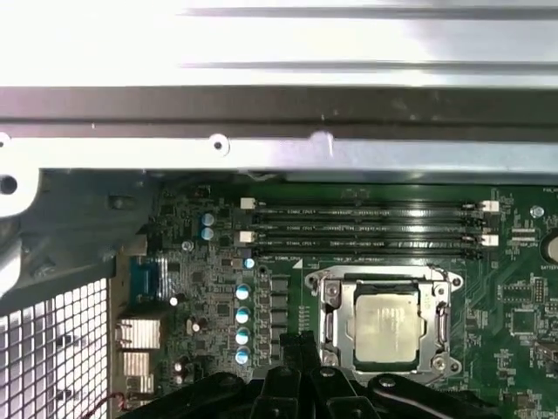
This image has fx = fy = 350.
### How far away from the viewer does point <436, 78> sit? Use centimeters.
I'd estimate 25.3 cm.

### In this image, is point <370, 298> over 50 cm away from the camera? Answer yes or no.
no

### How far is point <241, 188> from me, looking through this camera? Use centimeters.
That's 22.6 cm.

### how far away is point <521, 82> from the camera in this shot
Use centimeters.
About 25.2 cm.

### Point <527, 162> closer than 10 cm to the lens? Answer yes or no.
yes

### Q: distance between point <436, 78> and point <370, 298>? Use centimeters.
roughly 16.7 cm

